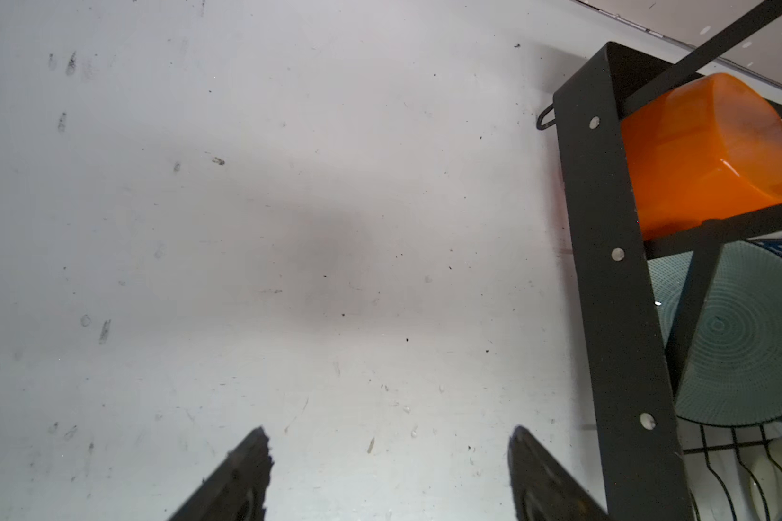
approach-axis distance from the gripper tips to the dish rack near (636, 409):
7.0 cm
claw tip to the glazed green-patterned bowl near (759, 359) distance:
25.9 cm
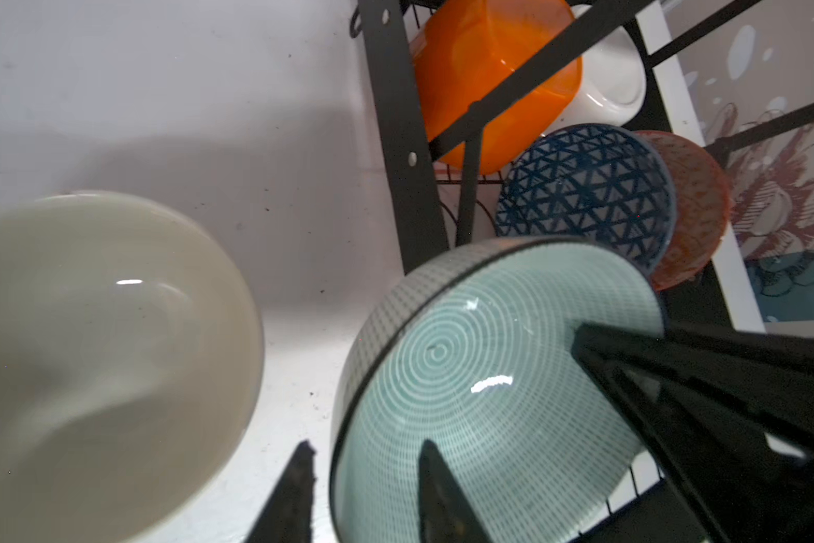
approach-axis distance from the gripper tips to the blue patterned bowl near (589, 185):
20.5 cm
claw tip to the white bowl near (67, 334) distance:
14.9 cm
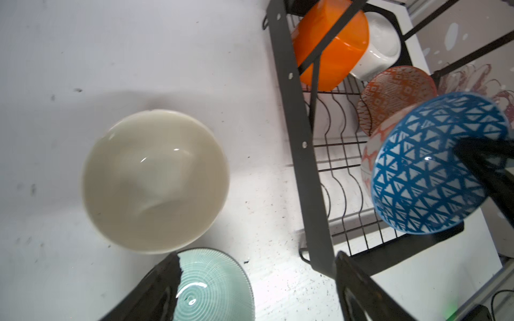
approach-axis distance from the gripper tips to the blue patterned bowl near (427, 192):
8.9 cm
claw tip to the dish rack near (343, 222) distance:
24.4 cm
